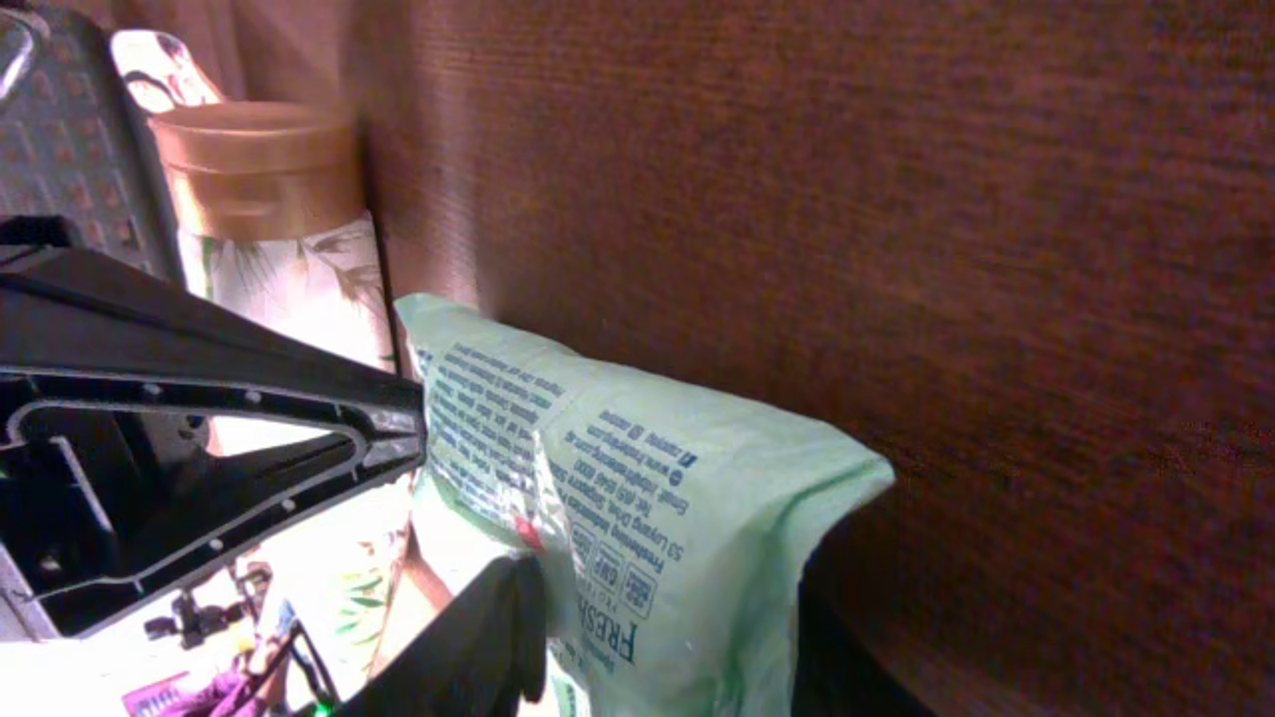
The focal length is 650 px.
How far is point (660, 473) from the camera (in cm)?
8.1
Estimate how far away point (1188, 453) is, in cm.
5.3
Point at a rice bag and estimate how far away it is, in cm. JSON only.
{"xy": [670, 486], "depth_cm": 7.9}
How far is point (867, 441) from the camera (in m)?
0.078
